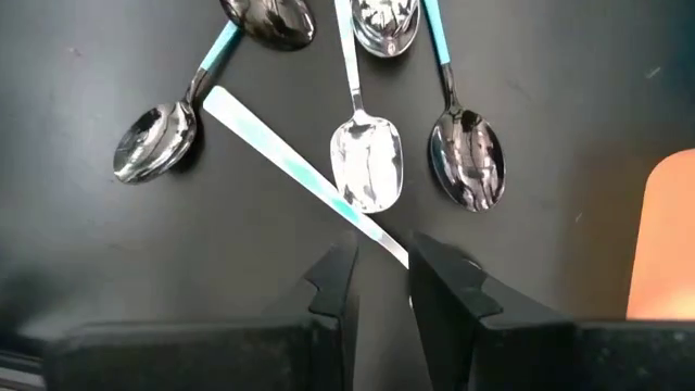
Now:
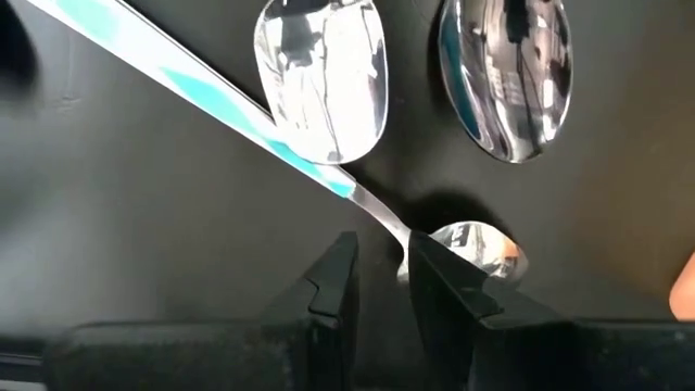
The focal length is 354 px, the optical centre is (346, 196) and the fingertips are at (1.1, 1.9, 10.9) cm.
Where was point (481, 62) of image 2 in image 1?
[452, 152]
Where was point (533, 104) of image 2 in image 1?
[479, 166]
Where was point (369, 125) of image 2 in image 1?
[393, 185]
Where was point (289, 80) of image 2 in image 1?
[348, 159]
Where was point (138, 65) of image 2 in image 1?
[269, 157]
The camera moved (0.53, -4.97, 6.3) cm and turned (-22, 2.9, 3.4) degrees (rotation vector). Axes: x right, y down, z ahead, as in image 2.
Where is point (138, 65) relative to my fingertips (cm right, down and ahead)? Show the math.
In image 1: (269, 157)
Lens distortion: small
Without the rotation = (269, 157) rotated by (22, -2.9, -3.4) degrees = (232, 10)
Disparity in x = 232 - 138 = 94 px
Pixels from centre = 232 - 346 = -114 px
Depth = (focal length · move right - pixels from centre · move ahead) / disparity = (354 · 0.53 - (-114) · 6.3) / 94 = (187.62 - (-718.2)) / 94 = 905.82 / 94 = 9.6 cm
Right of the camera = (x - centre x) · depth / focal length = (138 - 346) · 9.6 / 354 = -5.6 cm
Down from the camera = (y - centre y) · depth / focal length = (65 - 196) · 9.6 / 354 = -3.6 cm
Offset = (right, down, depth) - fingertips = (-5.6, -3.6, 9.6) - (1.1, 1.9, 10.9) = (-6.7, -5.5, -1.3) cm
Between the fingers? no
